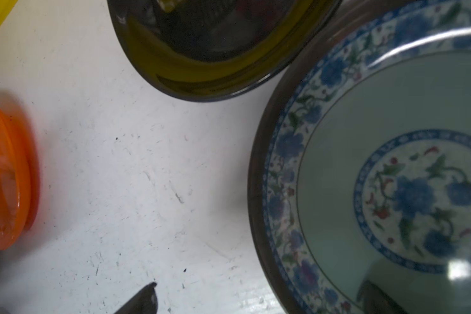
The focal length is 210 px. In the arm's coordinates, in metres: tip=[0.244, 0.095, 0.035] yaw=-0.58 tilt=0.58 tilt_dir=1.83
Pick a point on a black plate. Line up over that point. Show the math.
Black plate: at (221, 35)
Going straight down, the gripper lands at: (268, 285)
Offset right in the image: about -0.035 m
Offset up in the image: about 0.118 m
Image right, in the arm's axes = (cos(yaw), sin(yaw)) = (cos(-0.58), sin(-0.58)) = (0.836, -0.548)
Image up, in the arm's axes = (-sin(yaw), cos(yaw)) = (0.548, 0.836)
Move = offset right * image right + offset up * image up = -0.035 * (0.836, -0.548) + 0.118 * (0.548, 0.836) = (0.035, 0.118) m
Target = tip + move = (0.244, 0.095) + (0.035, 0.118) = (0.279, 0.213) m
Length of the move = sqrt(0.035^2 + 0.118^2) = 0.123 m
Lined up before moving (within 0.02 m)? 0.123 >= 0.02, so no
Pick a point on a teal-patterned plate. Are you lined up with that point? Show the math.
Teal-patterned plate: at (419, 200)
Going straight down, the gripper lands at: (268, 285)
Offset right in the image: about 0.059 m
Offset up in the image: about 0.042 m
Image right, in the arm's axes = (cos(yaw), sin(yaw)) = (cos(-0.58), sin(-0.58)) = (0.836, -0.548)
Image up, in the arm's axes = (-sin(yaw), cos(yaw)) = (0.548, 0.836)
Move = offset right * image right + offset up * image up = 0.059 * (0.836, -0.548) + 0.042 * (0.548, 0.836) = (0.072, 0.003) m
Target = tip + move = (0.244, 0.095) + (0.072, 0.003) = (0.316, 0.098) m
Length of the move = sqrt(0.072^2 + 0.003^2) = 0.072 m
Lined up (within 0.02 m)? 0.072 >= 0.02, so no
